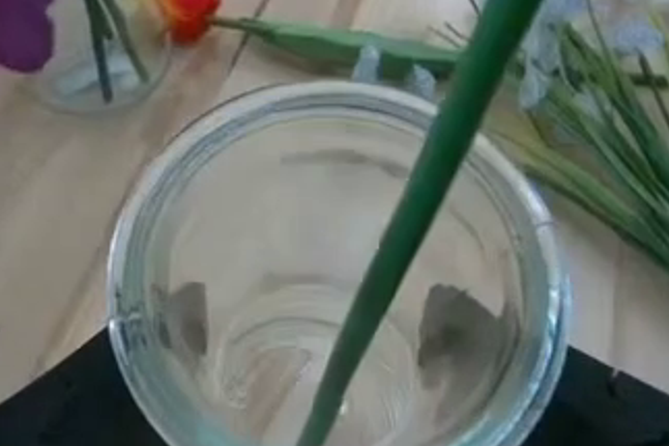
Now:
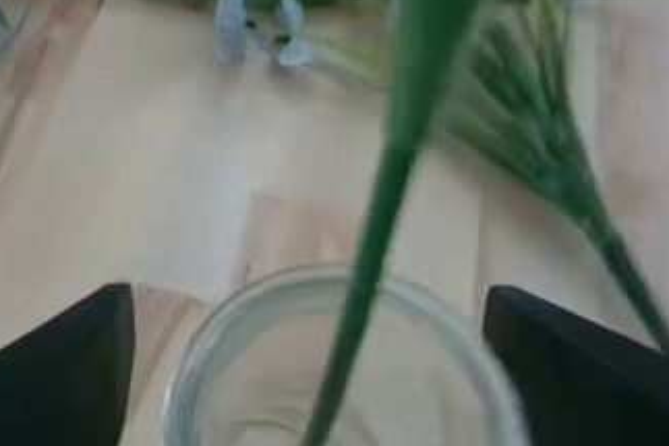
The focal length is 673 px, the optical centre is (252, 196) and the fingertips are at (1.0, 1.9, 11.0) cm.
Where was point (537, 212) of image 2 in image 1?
out of view
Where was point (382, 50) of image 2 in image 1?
[515, 124]
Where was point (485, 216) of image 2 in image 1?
[621, 303]
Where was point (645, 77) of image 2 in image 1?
out of view
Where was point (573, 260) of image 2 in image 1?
out of view
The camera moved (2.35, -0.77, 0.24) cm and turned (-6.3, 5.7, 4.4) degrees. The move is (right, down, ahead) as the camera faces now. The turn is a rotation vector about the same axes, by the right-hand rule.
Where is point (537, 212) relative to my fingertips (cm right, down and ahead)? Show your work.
Same point in image 1: out of view, so can't triangulate
Depth ≈ 27.1 cm
Right of the camera = (x - centre x) * depth / focal length = (537 - 252) * 27.1 / 673 = 11.5 cm
Down from the camera = (y - centre y) * depth / focal length = (212 - 196) * 27.1 / 673 = 0.6 cm
Offset = (right, down, depth) - fingertips = (11.5, 0.6, 27.1) - (1.0, 1.9, 11.0) = (10.5, -1.3, 16.1) cm
Between the fingers? no
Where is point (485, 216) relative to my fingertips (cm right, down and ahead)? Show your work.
Same point in image 1: (621, 303)
Lens distortion: small
Corrected for the turn = (621, 303) rotated by (6.3, -5.7, -4.4) degrees = (539, 200)
Shift in x = 539 - 485 = 54 px
Pixels from centre = 539 - 252 = 287 px
Depth = (focal length * move right - pixels from centre * move ahead) / shift = (673 * 2.35 - 287 * 0.24) / 54 = (1581.55 - 68.88) / 54 = 1512.67 / 54 = 28.0 cm
Right of the camera = (x - centre x) * depth / focal length = (485 - 252) * 28.0 / 673 = 9.7 cm
Down from the camera = (y - centre y) * depth / focal length = (216 - 196) * 28.0 / 673 = 0.8 cm
Offset = (right, down, depth) - fingertips = (9.7, 0.8, 28.0) - (1.0, 1.9, 11.0) = (8.7, -1.1, 17.0) cm
Between the fingers? no
